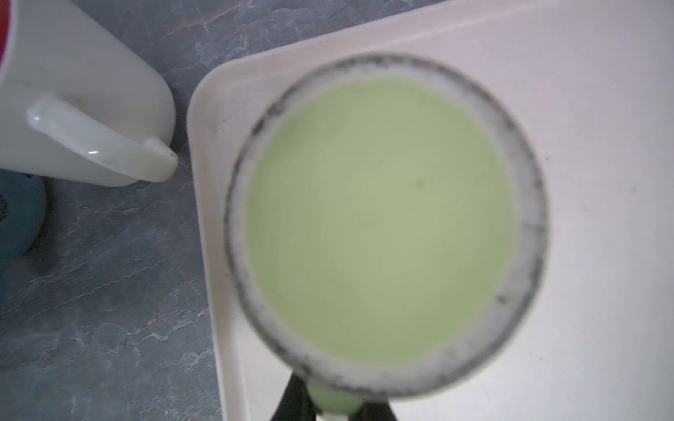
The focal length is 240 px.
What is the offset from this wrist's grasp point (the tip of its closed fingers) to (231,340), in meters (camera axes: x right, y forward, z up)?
(-0.065, 0.053, -0.025)

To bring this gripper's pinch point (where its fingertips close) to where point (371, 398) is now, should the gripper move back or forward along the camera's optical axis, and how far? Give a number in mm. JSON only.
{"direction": "back", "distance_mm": 52}

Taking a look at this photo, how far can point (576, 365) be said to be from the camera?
128 mm

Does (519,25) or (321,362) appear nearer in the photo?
(321,362)

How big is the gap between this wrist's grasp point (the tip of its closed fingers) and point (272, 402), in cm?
8.4

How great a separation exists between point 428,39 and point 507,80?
2.11 inches

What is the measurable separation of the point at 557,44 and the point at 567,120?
4.3 centimetres

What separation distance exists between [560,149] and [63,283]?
1.094 feet

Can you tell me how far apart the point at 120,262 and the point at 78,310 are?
43mm

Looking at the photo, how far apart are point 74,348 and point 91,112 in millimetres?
156

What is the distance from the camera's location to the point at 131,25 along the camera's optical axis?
0.175 meters

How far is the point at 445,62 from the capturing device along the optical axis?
0.146 m

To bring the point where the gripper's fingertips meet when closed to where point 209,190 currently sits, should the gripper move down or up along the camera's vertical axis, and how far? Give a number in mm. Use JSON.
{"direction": "up", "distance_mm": 64}

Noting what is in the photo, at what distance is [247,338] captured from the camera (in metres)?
0.148

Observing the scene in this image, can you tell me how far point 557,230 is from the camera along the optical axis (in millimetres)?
133

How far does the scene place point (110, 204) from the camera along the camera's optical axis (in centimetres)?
16.6

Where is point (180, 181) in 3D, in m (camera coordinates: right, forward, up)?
(-0.107, 0.162, 0.020)

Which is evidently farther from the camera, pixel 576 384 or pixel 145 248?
pixel 145 248

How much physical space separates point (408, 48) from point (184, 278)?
202 mm

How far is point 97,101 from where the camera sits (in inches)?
4.36

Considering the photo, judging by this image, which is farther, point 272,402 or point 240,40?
point 240,40

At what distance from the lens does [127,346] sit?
15.8cm

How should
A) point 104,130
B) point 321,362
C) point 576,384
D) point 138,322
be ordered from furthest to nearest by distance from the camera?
point 138,322
point 576,384
point 104,130
point 321,362

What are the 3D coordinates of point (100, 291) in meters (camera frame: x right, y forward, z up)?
(-0.162, 0.163, -0.051)

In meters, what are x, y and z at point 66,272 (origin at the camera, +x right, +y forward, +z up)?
(-0.190, 0.166, -0.039)

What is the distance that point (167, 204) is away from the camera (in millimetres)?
162

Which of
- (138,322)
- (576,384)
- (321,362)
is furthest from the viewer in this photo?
(138,322)
